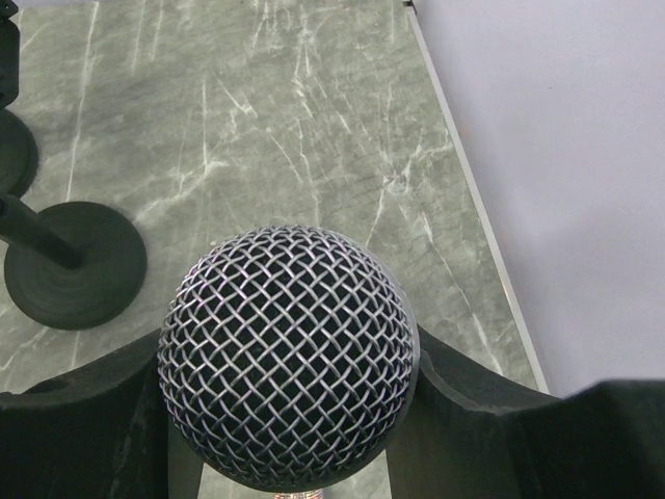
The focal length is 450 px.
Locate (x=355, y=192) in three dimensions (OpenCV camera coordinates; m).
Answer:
(0.022, -0.056, 0.447)

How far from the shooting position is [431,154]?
476mm

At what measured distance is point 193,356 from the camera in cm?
8.0

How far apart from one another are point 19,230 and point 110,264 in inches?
4.40

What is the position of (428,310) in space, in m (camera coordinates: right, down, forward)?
(0.091, 0.058, 0.433)

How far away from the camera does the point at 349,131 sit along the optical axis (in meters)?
0.462

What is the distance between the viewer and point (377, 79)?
0.484 m

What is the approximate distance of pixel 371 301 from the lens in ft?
0.268

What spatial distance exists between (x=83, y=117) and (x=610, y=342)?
0.514 meters

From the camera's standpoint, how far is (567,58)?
0.373m

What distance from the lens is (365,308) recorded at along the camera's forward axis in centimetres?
8.0

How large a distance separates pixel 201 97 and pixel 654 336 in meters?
0.444

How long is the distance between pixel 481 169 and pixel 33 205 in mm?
441

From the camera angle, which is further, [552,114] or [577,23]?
[552,114]

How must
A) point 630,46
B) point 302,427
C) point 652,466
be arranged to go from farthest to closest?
1. point 630,46
2. point 302,427
3. point 652,466

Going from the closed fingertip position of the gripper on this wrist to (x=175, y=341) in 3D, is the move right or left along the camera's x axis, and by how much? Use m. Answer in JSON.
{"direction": "left", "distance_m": 0.018}

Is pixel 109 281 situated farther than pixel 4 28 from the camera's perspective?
Yes

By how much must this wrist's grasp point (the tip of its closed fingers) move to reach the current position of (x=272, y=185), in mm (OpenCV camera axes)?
(-46, -79, 282)

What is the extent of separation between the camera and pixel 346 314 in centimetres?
7.9

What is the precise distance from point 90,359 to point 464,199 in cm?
38.0

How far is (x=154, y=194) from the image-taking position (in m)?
0.405

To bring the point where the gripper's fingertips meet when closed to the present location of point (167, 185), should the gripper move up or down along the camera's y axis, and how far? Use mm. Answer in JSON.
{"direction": "up", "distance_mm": 77}

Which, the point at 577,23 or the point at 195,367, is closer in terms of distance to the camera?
the point at 195,367

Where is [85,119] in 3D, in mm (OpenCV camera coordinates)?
(-230, -121, 408)

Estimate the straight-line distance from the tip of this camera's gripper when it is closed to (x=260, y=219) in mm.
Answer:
280

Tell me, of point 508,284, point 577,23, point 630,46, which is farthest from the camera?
point 508,284

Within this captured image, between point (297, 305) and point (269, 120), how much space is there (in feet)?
1.299
